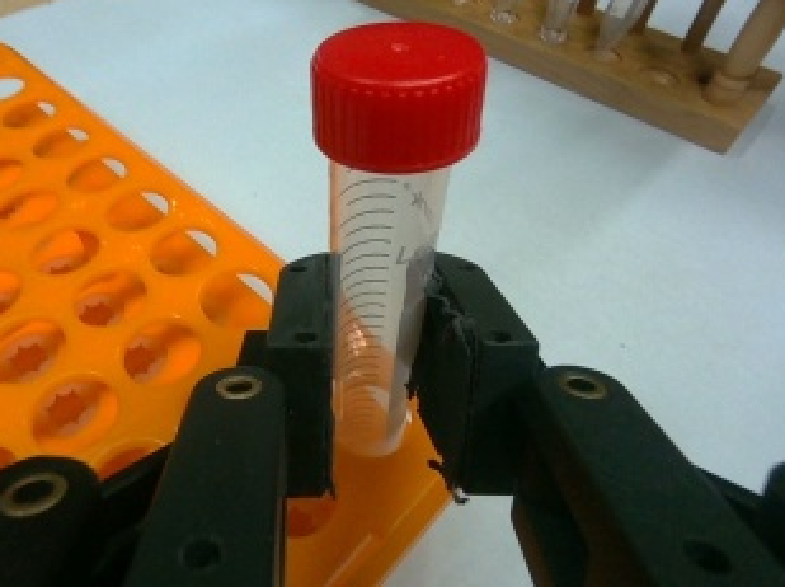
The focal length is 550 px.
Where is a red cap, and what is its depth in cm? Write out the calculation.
Pixel: (397, 72)
Edges: (313, 97), (481, 97)
Apparent span = 481 - 313 = 168 px
Actual span: about 1.8 cm
Depth = focal length * actual span / apparent span = 550 * 1.8 / 168 = 5.9 cm
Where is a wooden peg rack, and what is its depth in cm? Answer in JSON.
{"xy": [689, 87], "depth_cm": 27.0}
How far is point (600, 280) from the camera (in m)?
0.208
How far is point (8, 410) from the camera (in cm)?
11.7
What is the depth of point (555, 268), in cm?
21.1
